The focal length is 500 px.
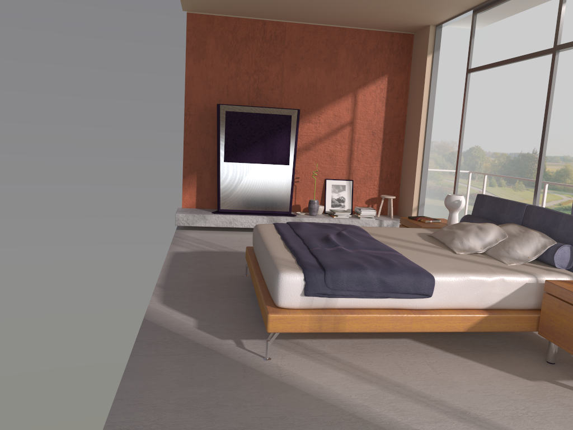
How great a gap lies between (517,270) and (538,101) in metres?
20.8

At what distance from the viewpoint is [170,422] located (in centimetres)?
244

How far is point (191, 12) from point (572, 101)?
19.2 metres

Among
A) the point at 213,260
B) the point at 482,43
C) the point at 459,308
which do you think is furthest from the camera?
the point at 482,43

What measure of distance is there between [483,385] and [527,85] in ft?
71.8

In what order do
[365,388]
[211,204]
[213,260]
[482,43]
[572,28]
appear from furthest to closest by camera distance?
[482,43], [572,28], [211,204], [213,260], [365,388]

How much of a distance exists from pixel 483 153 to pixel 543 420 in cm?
2195

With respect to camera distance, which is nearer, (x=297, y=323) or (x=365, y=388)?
(x=365, y=388)

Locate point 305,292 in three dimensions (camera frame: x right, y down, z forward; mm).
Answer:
(124, 498, 3191)

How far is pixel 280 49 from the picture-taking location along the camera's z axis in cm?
749

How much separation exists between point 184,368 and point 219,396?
395mm

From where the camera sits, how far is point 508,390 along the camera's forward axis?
297 cm

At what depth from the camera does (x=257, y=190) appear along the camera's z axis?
731cm

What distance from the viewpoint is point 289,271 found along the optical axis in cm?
324

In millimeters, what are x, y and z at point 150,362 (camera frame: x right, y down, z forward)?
(-838, 910, 3063)

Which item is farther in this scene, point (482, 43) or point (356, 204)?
point (482, 43)

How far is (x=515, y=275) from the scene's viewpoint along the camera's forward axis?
3.46 m

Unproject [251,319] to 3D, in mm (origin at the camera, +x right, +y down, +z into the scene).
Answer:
(-274, 817, 3886)

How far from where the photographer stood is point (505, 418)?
2654mm

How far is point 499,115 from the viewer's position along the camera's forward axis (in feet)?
73.3

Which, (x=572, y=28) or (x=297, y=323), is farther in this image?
(x=572, y=28)

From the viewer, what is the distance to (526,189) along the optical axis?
869 inches

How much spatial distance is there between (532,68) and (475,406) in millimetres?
22302
